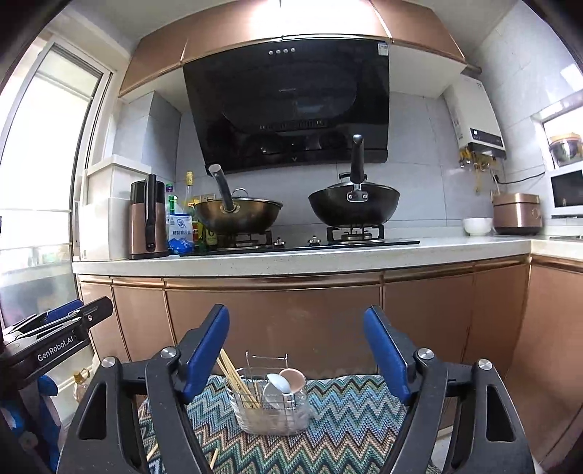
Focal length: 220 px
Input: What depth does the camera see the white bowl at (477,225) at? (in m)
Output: I'd estimate 0.848 m.
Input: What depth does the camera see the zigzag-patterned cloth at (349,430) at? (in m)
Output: I'd estimate 0.323 m.
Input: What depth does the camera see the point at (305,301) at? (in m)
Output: I'd estimate 0.514 m.
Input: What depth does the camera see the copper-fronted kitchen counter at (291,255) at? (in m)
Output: I'd estimate 0.501 m.
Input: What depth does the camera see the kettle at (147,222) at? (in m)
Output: I'd estimate 0.576 m.
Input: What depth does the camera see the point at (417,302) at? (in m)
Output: I'd estimate 0.496 m.
